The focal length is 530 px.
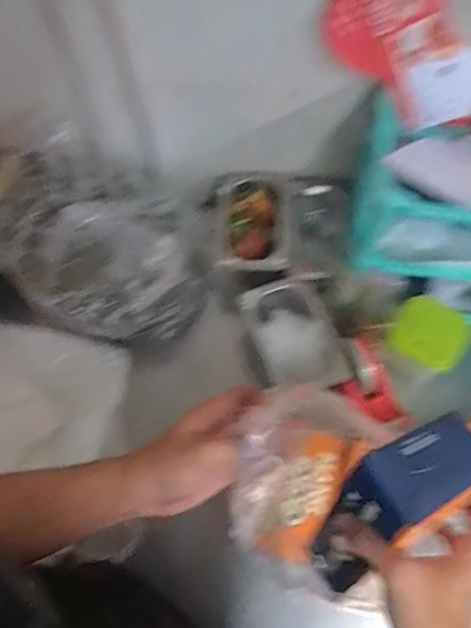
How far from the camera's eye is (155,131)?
804mm

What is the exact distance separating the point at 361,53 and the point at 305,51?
0.077 m

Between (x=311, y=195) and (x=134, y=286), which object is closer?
(x=134, y=286)

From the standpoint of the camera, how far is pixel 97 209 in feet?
2.409

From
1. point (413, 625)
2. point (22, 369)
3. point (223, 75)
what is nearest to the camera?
point (413, 625)

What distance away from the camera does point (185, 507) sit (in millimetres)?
476

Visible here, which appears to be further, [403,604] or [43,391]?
[43,391]

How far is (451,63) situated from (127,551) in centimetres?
75.5

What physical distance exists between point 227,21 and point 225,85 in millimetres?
101

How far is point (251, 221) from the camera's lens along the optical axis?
34.82 inches

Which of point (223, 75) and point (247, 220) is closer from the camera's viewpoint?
point (223, 75)

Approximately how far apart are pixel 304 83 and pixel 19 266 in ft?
1.623

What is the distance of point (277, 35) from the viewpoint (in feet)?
2.179

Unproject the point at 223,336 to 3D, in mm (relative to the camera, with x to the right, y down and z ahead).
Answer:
(-22, 39, 924)

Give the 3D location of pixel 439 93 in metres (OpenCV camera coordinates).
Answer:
(0.245, -0.266, 0.643)

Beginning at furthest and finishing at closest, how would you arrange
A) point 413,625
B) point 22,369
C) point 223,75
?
point 22,369 > point 223,75 > point 413,625

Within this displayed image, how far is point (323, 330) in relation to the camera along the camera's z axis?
2.575ft

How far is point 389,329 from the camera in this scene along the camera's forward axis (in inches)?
30.79

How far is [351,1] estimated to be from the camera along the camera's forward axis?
1.859 feet

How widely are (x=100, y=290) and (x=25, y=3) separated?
34.6 cm

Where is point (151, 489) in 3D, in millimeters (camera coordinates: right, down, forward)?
(-72, 149, 449)

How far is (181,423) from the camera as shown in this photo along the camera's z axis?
0.471 metres

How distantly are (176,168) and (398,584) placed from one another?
26.97 inches
